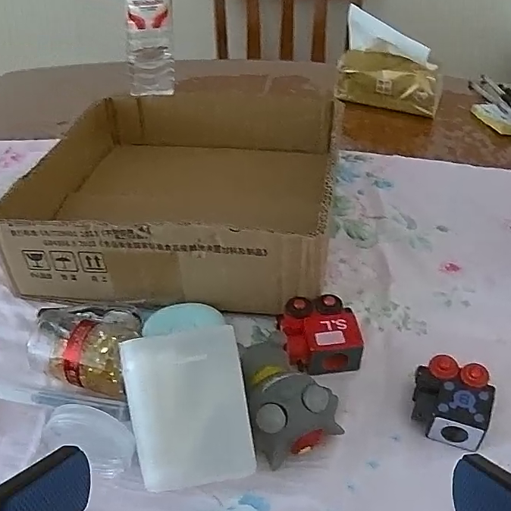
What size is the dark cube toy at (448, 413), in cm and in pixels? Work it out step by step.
Real span ≈ 4.9 cm
Edges: (441, 442), (461, 365)
Apparent span = √((461 − 441)² + (442 − 365)²) = 80 px
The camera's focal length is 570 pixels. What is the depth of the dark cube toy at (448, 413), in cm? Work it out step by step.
Distance = focal length × real span ÷ apparent span = 570 × 4.9 ÷ 80 = 34.9 cm
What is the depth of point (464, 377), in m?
0.335
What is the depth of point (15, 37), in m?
1.373
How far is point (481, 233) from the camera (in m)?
0.483
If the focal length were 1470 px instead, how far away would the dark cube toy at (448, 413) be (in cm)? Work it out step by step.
Distance = focal length × real span ÷ apparent span = 1470 × 4.9 ÷ 80 = 90.0 cm
